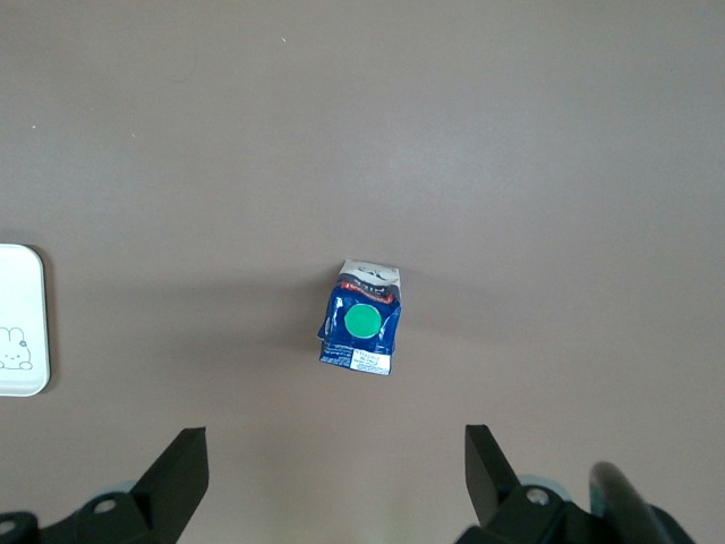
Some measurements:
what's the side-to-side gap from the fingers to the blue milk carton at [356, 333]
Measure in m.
Right by 0.005 meters.
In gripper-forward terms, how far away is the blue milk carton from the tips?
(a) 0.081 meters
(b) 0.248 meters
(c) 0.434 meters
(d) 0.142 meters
b
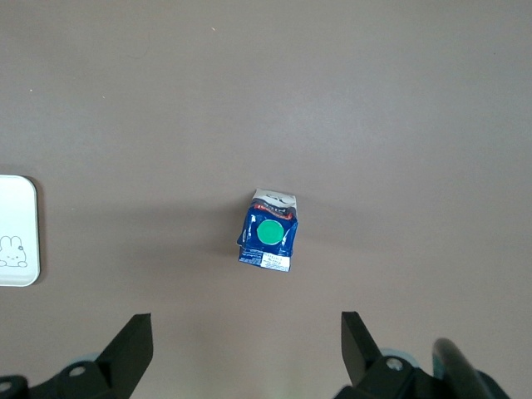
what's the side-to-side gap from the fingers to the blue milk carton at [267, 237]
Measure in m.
Right by 0.012 meters.
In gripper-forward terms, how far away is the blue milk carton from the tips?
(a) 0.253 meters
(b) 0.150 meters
a
